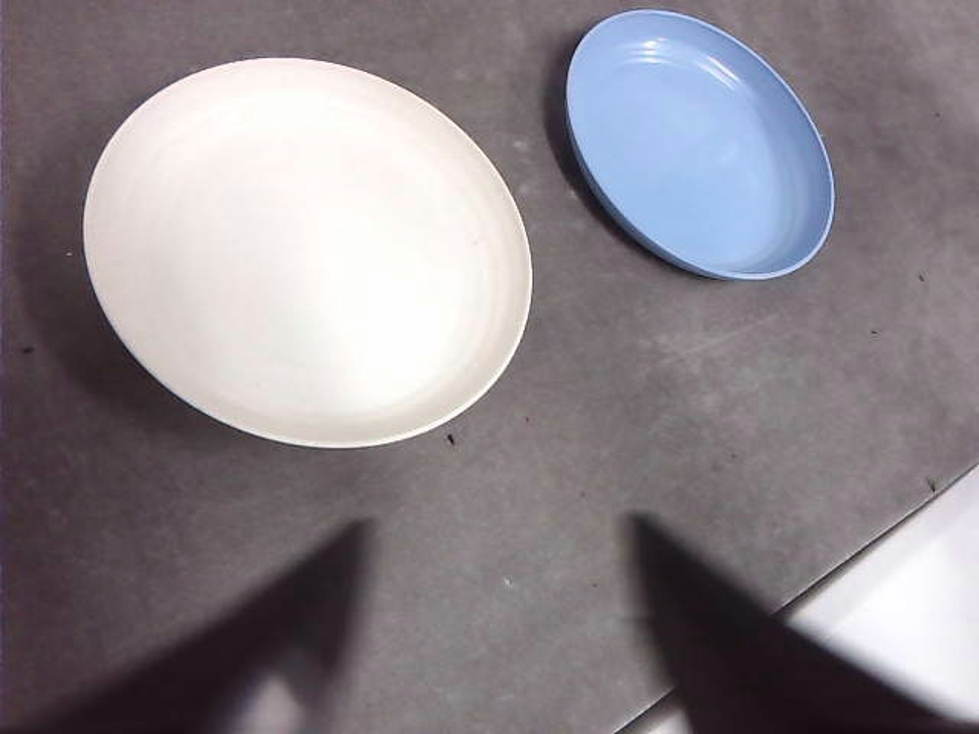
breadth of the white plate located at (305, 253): 20.0 centimeters
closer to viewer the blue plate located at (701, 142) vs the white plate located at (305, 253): the white plate
